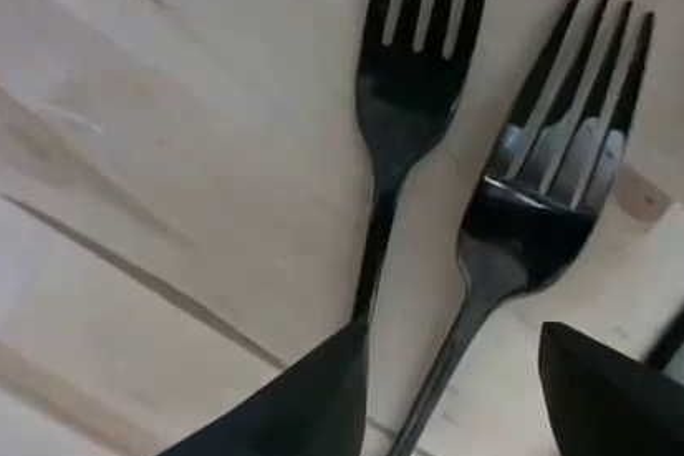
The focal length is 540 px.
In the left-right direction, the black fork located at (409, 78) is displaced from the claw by 12 mm left.
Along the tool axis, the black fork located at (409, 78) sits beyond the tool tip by 25 mm.
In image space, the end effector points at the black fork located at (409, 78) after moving up.
